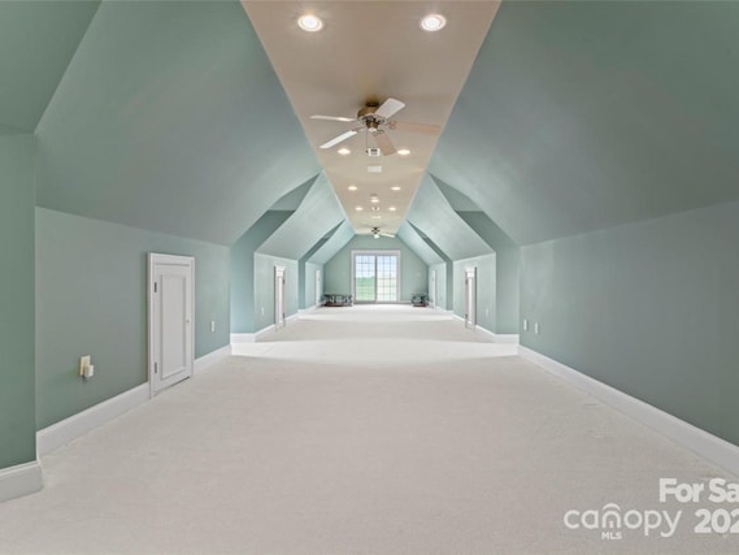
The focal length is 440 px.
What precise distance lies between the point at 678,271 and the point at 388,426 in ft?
8.66

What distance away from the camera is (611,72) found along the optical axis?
276cm

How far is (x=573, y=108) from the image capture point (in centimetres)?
334

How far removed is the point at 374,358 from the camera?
704 centimetres

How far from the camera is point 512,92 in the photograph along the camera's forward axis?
3696 millimetres

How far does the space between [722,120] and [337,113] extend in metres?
3.44

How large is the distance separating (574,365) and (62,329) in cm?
522

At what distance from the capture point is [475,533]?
85.2 inches

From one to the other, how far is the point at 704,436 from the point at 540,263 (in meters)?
3.73

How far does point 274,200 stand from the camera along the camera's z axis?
707 centimetres

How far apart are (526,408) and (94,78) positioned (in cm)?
432

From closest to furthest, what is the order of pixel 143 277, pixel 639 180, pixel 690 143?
pixel 690 143 < pixel 639 180 < pixel 143 277

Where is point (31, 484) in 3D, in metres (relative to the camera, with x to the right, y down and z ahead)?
(-1.98, 1.21, 2.63)

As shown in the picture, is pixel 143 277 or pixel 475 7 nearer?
pixel 475 7

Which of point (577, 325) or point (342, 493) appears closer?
point (342, 493)

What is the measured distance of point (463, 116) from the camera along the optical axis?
463cm

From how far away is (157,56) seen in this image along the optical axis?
292 cm

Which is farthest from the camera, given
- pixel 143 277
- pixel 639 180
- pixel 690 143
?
pixel 143 277

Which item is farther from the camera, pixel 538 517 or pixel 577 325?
pixel 577 325

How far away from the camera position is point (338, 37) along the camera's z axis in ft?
10.9

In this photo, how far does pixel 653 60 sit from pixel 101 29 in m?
3.05

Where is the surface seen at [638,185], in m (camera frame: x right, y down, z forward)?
(2.17, -0.74, 3.51)

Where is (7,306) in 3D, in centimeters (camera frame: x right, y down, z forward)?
(-209, 17, 259)
